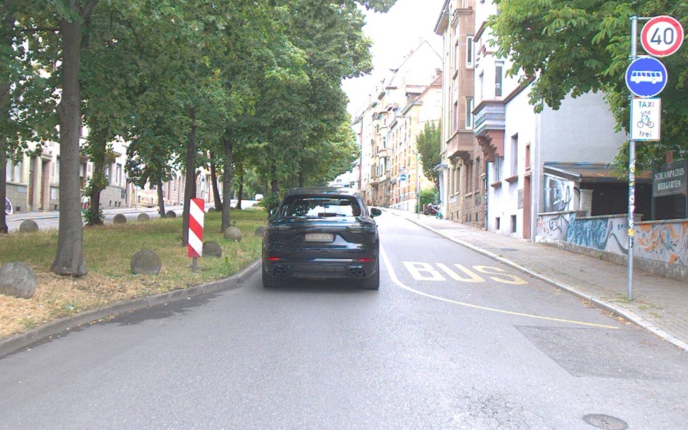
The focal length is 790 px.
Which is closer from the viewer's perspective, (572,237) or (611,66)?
(611,66)

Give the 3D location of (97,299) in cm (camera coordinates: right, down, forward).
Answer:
(-321, 105, 1018)

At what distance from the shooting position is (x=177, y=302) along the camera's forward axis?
37.2ft

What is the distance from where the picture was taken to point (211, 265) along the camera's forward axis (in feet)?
47.9

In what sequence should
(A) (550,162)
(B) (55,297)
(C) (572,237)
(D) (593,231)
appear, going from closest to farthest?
1. (B) (55,297)
2. (D) (593,231)
3. (C) (572,237)
4. (A) (550,162)

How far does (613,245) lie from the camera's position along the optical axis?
20.1 metres

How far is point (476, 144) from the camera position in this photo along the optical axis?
42.3 metres

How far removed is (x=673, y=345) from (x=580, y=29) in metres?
7.95

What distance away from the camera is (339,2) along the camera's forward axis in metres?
11.5

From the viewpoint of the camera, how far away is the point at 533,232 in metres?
28.3

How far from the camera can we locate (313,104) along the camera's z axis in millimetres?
24093

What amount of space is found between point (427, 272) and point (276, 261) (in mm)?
5222

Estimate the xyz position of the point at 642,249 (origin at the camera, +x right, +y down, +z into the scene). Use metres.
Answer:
(6.65, 0.72, 18.08)

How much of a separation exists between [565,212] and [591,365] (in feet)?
57.5

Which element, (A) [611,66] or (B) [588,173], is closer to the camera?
(A) [611,66]

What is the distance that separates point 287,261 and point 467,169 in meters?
34.7

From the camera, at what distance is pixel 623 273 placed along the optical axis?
16657 mm

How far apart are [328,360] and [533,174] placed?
73.2 feet

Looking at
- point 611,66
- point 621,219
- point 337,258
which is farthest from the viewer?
point 621,219

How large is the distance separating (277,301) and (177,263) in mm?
3573

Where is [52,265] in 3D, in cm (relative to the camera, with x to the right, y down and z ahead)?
(-467, 77, 1248)

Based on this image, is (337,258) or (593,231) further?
(593,231)

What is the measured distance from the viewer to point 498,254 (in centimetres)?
2151
